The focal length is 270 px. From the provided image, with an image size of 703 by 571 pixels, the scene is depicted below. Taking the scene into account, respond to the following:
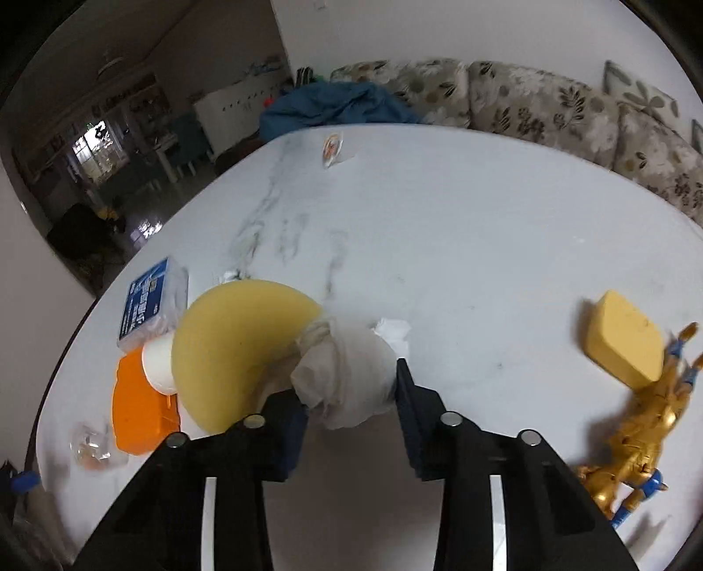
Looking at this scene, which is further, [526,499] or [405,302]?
[405,302]

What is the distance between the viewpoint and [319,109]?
0.916 meters

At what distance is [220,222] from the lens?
0.247 metres

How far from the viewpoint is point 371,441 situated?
0.105 meters

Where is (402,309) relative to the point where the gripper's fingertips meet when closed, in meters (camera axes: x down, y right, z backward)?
(-0.033, 0.024, -0.015)

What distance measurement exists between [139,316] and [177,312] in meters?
0.033

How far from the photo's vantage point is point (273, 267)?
18.4cm

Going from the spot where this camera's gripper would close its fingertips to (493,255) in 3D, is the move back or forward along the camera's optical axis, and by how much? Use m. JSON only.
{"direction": "forward", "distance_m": 0.029}

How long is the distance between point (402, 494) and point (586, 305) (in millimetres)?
147

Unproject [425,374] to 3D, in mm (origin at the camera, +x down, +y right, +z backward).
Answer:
(33, 32, -119)

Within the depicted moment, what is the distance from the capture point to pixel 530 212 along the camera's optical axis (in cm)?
18.2

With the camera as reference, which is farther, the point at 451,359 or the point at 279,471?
the point at 451,359

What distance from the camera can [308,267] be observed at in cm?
17.7

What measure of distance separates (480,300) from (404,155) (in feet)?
0.697

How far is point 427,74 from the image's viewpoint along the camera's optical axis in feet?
2.900

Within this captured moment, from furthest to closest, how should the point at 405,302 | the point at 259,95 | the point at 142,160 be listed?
the point at 142,160, the point at 259,95, the point at 405,302

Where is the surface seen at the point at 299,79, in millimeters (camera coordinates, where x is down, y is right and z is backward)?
(-1356, -338, -1209)

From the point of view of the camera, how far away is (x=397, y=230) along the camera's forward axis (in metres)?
0.186

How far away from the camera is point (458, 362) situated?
120 millimetres

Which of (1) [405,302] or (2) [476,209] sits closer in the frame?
(1) [405,302]

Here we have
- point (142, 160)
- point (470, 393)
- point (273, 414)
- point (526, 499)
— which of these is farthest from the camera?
point (142, 160)

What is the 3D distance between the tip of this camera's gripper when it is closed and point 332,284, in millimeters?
61

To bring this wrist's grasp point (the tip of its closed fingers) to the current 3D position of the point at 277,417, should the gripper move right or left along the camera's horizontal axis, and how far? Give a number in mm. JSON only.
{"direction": "left", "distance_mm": 26}

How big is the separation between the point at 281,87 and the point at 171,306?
114.93 inches

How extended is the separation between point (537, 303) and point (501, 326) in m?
0.031

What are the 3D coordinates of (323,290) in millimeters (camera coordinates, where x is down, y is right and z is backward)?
(-8, -19, -161)

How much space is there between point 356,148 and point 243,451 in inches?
13.56
